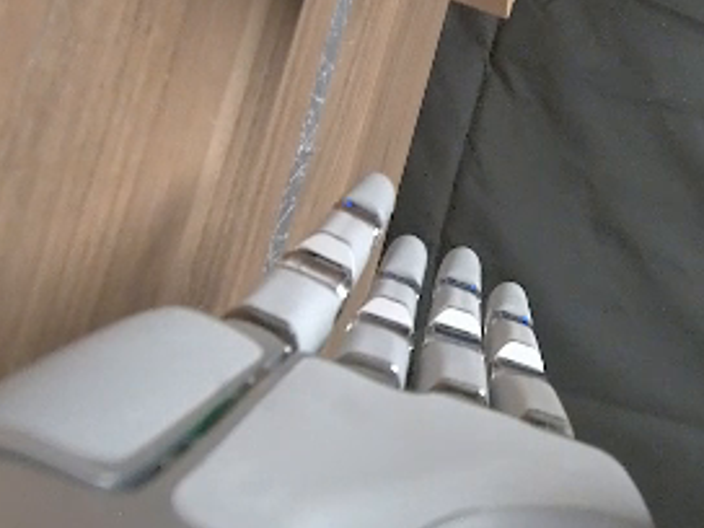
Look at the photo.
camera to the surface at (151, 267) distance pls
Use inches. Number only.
8.2

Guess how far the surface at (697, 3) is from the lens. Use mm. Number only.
540

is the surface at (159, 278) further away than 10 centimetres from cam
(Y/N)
Y

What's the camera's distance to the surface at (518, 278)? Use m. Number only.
0.560

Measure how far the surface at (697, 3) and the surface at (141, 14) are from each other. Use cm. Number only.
59.3

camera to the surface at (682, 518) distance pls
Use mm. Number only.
524

